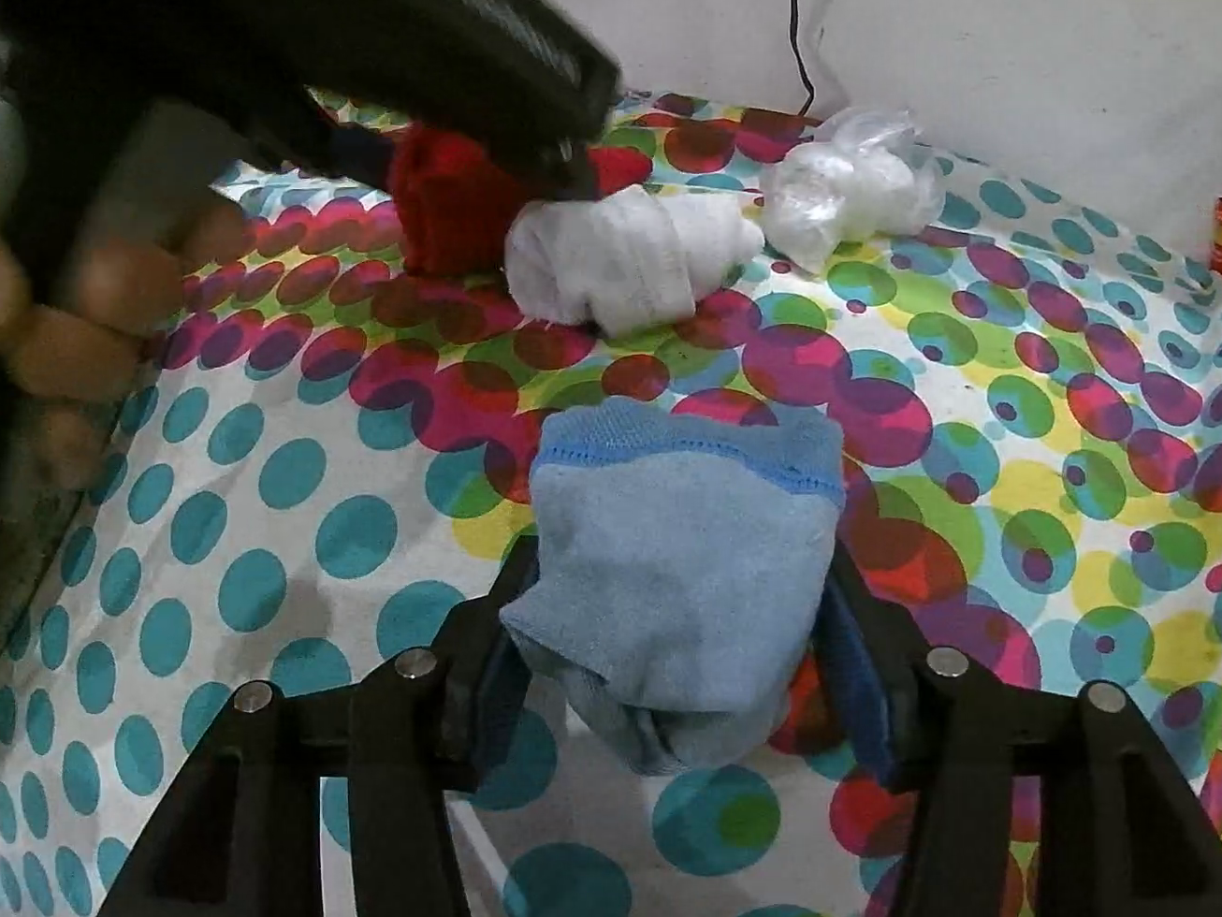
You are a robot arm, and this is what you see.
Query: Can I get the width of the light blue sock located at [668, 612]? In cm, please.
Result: About 4.8 cm across.
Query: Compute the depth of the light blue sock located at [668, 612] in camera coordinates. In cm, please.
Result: Estimated at 8.5 cm.
